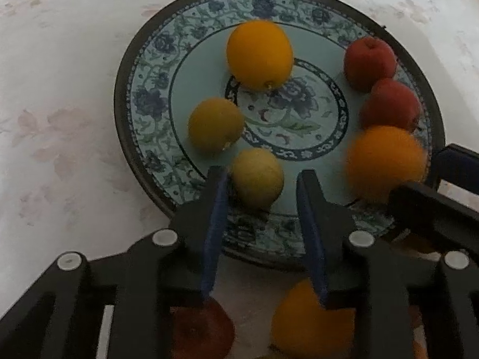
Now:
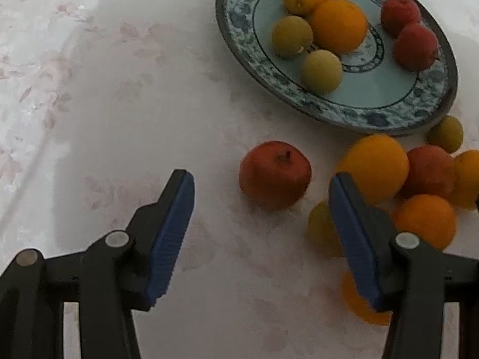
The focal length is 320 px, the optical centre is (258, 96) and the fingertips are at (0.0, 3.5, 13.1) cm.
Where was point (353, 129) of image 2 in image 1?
[295, 263]
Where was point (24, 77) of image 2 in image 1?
out of view
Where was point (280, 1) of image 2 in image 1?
[209, 61]
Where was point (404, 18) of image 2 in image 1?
[374, 72]
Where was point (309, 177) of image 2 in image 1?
[233, 338]
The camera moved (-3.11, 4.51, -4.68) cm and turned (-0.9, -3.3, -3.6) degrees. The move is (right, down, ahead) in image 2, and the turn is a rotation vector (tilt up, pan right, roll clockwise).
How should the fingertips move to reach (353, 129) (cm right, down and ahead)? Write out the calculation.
Same point in image 1: (295, 263)
Lens distortion: too large to triangulate
Estimated depth: about 15.1 cm
Right of the camera = (x - centre x) * depth / focal length = (353 - 258) * 15.1 / 320 = 4.5 cm
Down from the camera = (y - centre y) * depth / focal length = (129 - 96) * 15.1 / 320 = 1.6 cm
From the fingertips = (right, down, depth) - fingertips = (4.5, 1.6, 15.1) - (0.0, 3.5, 13.1) = (4.5, -1.9, 2.0) cm
Is that point where the fingertips would close? no
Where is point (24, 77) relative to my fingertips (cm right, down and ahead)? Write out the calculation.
Same point in image 1: out of view, so can't triangulate
Estimated depth: about 15.3 cm
Right of the camera: about -13.9 cm
Down from the camera: about -1.1 cm
From the fingertips = (right, down, depth) - fingertips = (-13.9, -1.1, 15.3) - (0.0, 3.5, 13.1) = (-13.9, -4.6, 2.2) cm
Is that point where the fingertips would close? no
